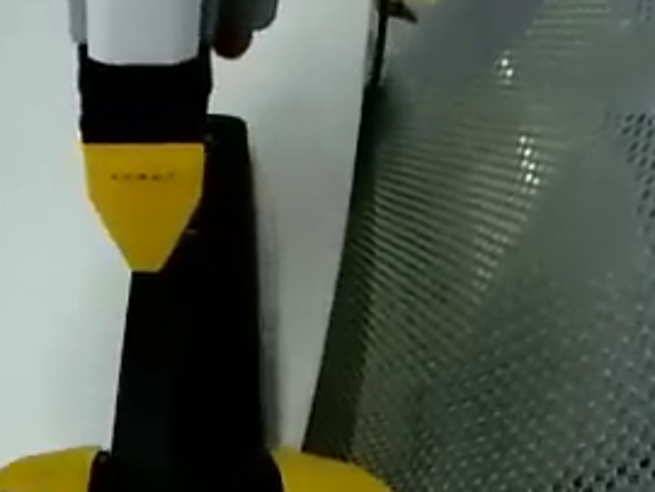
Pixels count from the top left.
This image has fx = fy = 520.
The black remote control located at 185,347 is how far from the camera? 133 millimetres
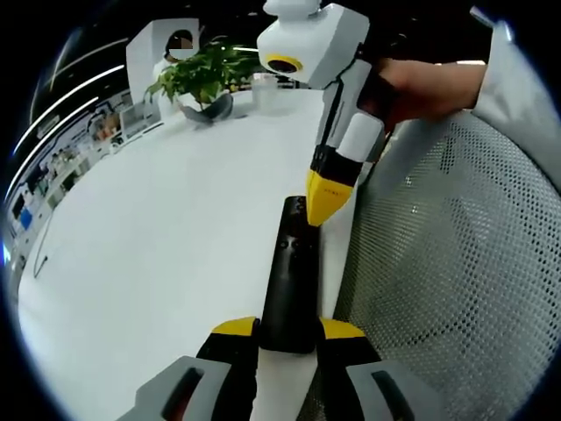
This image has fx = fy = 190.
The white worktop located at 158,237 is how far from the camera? 184 millimetres
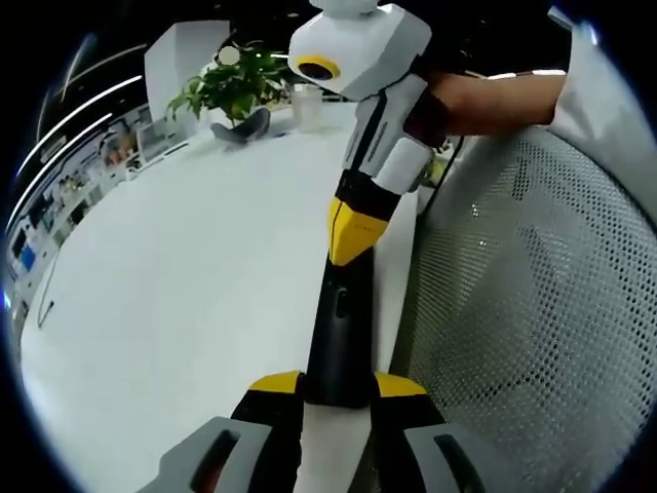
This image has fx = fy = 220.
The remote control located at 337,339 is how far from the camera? 127 millimetres
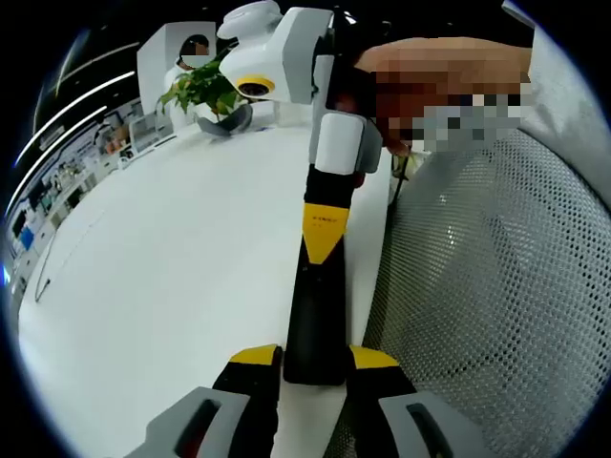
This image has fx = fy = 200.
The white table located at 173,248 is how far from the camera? 193 millimetres
